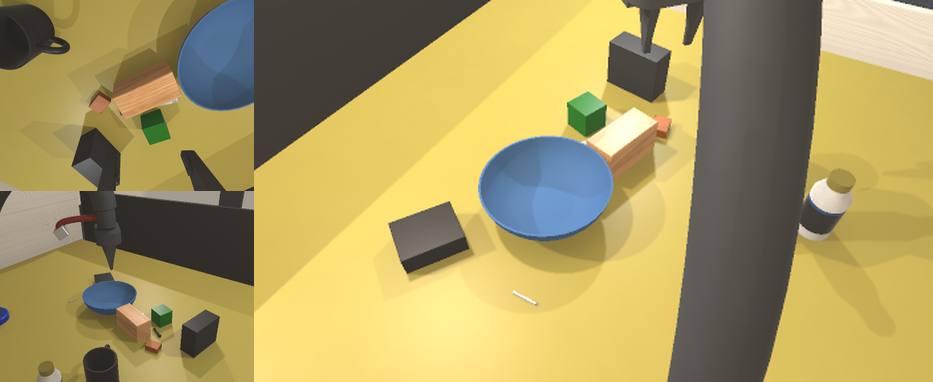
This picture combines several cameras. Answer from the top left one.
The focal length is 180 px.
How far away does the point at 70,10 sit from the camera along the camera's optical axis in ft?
0.91

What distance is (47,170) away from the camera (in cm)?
46.5

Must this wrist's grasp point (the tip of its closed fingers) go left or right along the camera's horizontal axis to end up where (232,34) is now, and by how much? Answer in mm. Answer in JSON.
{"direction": "right", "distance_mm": 159}

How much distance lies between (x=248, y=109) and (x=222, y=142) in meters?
0.10

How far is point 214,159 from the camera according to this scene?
0.45m

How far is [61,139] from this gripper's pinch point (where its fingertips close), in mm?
340

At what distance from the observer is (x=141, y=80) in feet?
0.96

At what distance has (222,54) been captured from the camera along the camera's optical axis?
31.0 centimetres

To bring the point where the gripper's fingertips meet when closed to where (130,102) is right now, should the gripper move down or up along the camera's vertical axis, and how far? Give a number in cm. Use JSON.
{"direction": "up", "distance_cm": 2.9}

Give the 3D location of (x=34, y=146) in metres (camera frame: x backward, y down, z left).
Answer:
(-0.421, 0.121, 0.220)

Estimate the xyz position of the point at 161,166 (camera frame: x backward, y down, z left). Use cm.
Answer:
(-46.0, 18.3, -9.0)

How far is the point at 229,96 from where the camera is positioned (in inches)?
12.73

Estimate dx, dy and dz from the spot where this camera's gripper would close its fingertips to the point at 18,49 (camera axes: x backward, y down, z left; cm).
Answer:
(-16.5, -11.2, 19.0)

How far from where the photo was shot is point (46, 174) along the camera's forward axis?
47.1 centimetres

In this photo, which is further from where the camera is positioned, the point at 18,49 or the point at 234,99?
the point at 234,99

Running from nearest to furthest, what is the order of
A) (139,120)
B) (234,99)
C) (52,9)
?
(52,9), (234,99), (139,120)

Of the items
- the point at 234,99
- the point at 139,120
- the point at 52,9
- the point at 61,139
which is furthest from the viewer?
the point at 61,139

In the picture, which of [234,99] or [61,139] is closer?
[234,99]

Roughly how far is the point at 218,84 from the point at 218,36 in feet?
0.28

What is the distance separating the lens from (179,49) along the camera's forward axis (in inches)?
12.18

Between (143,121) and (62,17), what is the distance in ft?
0.77

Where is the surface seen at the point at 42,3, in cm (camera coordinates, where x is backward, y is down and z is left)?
(-27.3, -14.0, 13.0)

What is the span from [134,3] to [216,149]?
0.38m

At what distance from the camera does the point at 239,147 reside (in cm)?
42.8

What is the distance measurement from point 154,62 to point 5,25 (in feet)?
0.81

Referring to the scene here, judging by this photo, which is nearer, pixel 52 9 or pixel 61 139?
pixel 52 9

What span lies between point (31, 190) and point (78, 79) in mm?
387
